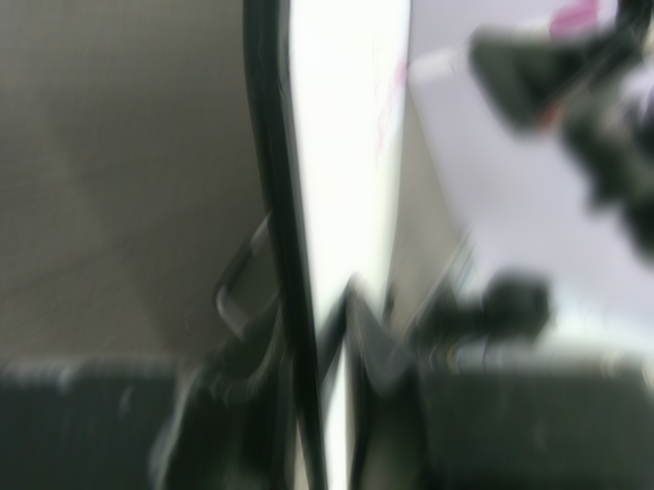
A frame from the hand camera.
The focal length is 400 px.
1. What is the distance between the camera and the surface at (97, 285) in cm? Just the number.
21
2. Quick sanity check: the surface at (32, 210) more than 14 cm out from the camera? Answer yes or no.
Yes.
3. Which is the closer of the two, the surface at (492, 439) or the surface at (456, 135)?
surface at (492, 439)
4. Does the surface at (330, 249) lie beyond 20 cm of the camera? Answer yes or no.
No.
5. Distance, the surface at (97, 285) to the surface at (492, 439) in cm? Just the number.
23
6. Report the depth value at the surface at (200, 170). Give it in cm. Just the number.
29
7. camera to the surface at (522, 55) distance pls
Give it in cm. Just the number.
33
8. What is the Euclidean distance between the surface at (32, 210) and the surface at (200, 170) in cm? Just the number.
11
